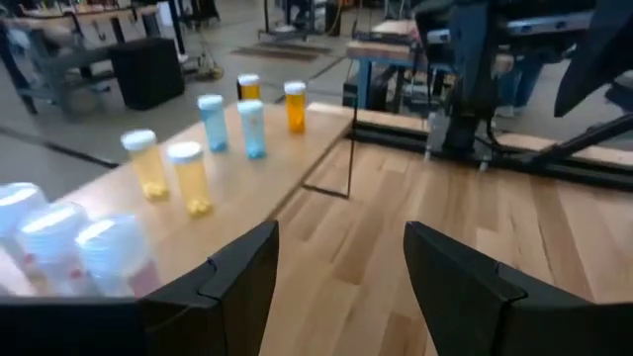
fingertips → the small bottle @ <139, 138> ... 243 millimeters
